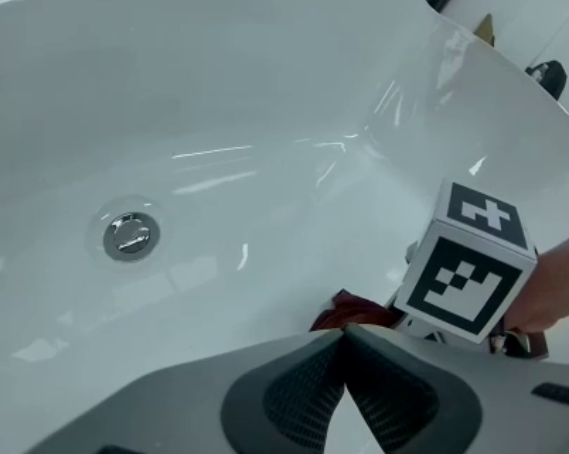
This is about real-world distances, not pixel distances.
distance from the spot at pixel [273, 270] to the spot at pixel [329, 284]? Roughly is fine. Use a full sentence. The estimated distance from the spot at pixel [329, 284] to the spot at pixel [273, 270] is 7 centimetres.
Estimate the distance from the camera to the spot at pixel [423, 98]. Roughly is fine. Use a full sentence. Measured from the camera, the spot at pixel [423, 98] is 42 centimetres away.
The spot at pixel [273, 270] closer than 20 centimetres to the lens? nope
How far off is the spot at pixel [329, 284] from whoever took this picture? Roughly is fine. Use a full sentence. Relative to the camera, the spot at pixel [329, 284] sits at a depth of 27 centimetres.
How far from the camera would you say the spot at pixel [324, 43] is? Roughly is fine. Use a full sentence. The spot at pixel [324, 43] sits 31 centimetres from the camera.
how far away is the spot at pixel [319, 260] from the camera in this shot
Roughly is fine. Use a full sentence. Seen from the camera, the spot at pixel [319, 260] lies at a depth of 29 centimetres.
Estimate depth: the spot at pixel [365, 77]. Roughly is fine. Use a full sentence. The spot at pixel [365, 77] is at a depth of 41 centimetres.
